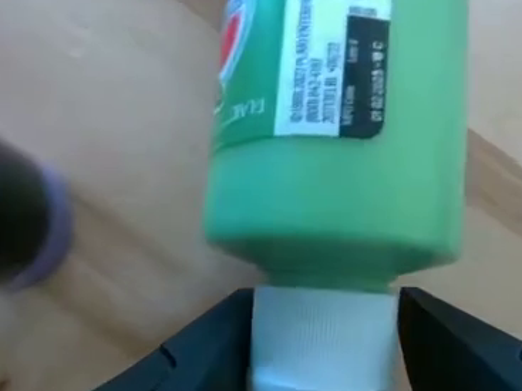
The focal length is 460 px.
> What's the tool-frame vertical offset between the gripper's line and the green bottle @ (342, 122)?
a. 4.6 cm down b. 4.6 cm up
b
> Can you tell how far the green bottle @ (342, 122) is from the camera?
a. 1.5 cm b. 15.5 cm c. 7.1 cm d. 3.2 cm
c
